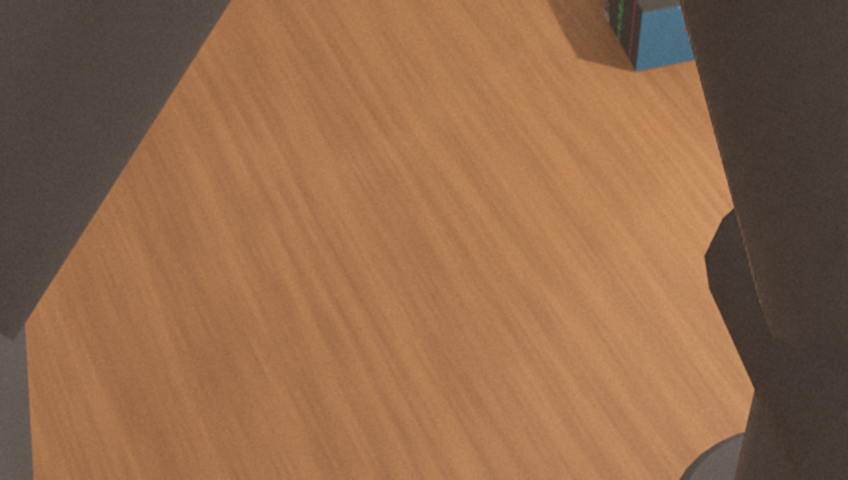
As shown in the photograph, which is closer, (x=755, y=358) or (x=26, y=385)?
(x=26, y=385)

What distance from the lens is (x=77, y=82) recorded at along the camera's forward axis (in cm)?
21.6

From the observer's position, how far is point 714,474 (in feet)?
1.867

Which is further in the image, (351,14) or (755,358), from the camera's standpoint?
(351,14)

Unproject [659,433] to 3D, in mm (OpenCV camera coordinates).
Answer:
(94, 77, 624)

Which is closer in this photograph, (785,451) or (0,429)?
(0,429)

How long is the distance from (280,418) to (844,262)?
294 mm

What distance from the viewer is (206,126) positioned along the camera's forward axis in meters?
0.750

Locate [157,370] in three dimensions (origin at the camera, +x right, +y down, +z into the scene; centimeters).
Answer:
(-11.1, 5.4, 65.0)

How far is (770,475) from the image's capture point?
49.8cm

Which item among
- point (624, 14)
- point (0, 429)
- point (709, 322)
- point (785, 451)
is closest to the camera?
point (0, 429)

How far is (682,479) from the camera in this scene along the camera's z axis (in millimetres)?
571

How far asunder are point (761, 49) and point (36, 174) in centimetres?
18.1

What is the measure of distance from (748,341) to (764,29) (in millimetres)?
151

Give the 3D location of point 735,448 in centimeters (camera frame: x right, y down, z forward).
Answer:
(11.5, 7.7, 57.7)

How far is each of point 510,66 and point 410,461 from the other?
0.240 m

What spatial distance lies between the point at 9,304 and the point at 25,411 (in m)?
0.016

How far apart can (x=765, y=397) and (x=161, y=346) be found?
29.0 centimetres

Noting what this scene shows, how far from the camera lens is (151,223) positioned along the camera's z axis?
707mm

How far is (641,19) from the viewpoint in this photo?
0.747 m

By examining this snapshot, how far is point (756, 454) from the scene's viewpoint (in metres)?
0.502

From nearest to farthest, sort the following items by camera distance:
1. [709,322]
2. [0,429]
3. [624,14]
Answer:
1. [0,429]
2. [709,322]
3. [624,14]

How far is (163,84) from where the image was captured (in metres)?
0.229
